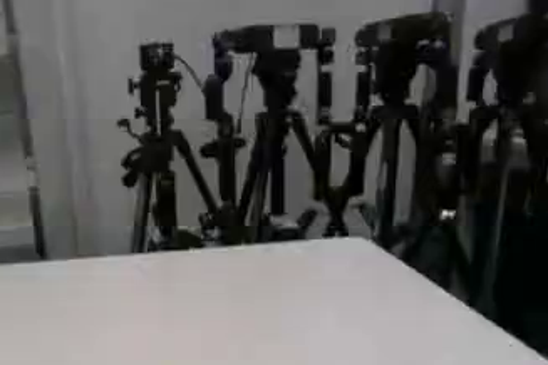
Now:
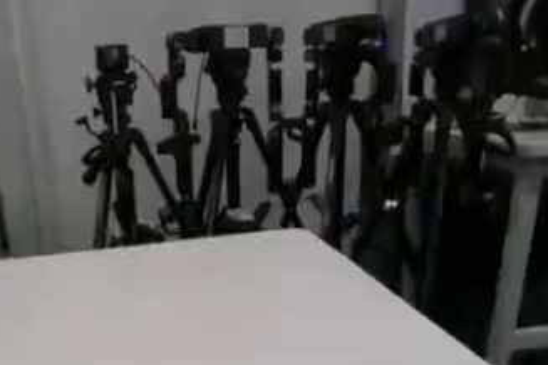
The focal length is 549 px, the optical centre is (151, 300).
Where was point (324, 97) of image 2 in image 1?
[376, 102]
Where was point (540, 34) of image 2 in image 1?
out of view
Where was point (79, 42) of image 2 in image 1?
[122, 42]
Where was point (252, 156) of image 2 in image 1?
[298, 162]
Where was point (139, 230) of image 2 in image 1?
[179, 235]
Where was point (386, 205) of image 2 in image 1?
[442, 215]
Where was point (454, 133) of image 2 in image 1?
[518, 141]
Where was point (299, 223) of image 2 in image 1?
[345, 232]
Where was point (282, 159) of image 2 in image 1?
[329, 166]
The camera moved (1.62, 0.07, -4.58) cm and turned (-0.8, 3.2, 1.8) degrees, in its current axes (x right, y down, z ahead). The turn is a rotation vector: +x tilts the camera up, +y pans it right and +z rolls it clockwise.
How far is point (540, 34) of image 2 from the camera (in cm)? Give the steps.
Match in image 1: out of view, so can't triangulate
Estimated depth ~ 140.7 cm
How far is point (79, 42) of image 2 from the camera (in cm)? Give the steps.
Match in image 1: (122, 42)
Lens distortion: small
With the camera's turn undone = (122, 42) rotated by (0.8, -3.2, -1.8) degrees = (83, 33)
Disparity in y = 33 - 42 = -9 px, too small to triangulate
Estimated depth ~ 155.0 cm
